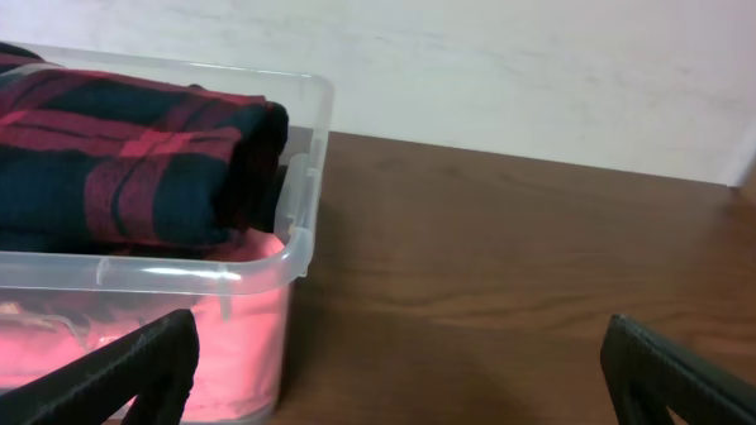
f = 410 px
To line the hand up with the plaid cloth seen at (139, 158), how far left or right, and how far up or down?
0.111 metres left; 0.013 metres up
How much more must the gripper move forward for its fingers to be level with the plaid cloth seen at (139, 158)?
approx. 0.092 metres
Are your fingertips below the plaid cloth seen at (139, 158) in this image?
yes
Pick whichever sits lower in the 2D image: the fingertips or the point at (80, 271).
the fingertips
